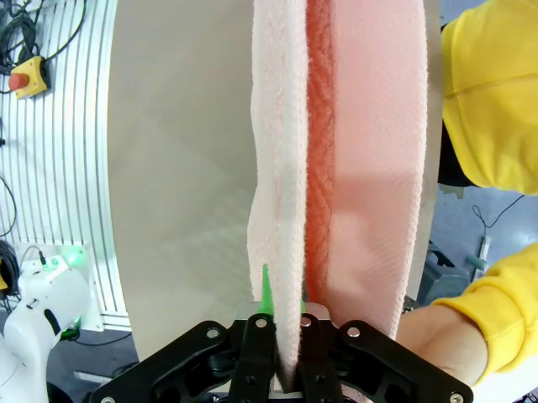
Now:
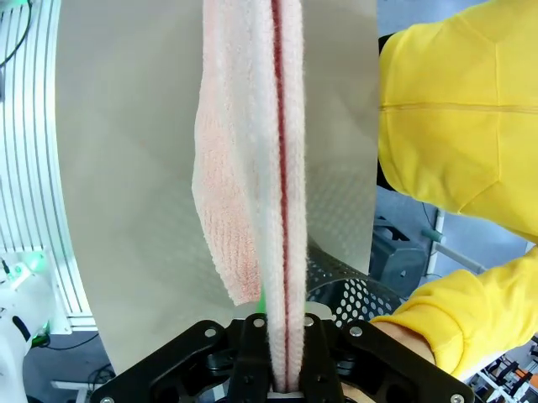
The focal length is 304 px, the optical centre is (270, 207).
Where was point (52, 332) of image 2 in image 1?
[83, 327]
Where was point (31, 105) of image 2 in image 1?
[82, 99]
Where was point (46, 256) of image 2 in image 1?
[86, 252]
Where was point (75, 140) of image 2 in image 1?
[127, 138]
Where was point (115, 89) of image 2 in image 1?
[172, 89]
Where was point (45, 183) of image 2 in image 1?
[92, 179]
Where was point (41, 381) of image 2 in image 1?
[64, 372]
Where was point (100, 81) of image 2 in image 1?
[157, 79]
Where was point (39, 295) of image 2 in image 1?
[74, 290]
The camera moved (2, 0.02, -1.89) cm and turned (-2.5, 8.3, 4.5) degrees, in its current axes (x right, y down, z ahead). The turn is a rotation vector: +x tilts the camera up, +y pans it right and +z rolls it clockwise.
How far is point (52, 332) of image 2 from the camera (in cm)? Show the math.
Match in image 1: (83, 327)
Lens distortion: too large to triangulate
Estimated depth ~ 61.1 cm
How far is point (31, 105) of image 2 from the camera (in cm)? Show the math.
Match in image 1: (82, 99)
Lens distortion: too large to triangulate
Estimated depth ~ 48.8 cm
